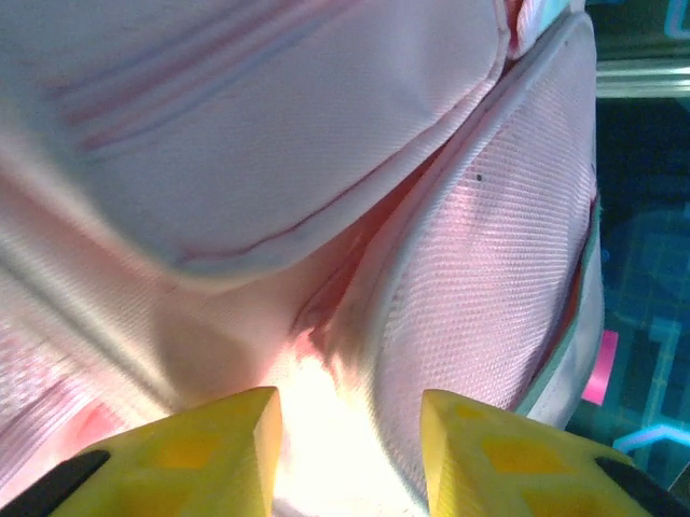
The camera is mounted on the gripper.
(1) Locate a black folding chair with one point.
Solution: I can't tell, because I don't see any black folding chair.
(2) So how far away from us is the student bag at (323,161) in this picture? Measure in millimetres. Answer in a sentence.
Solution: That's 111 mm.
(3) Guess how far the spot at (658,67) is from the lens. Measure in millimetres. Tell me briefly.
Solution: 608 mm or so.
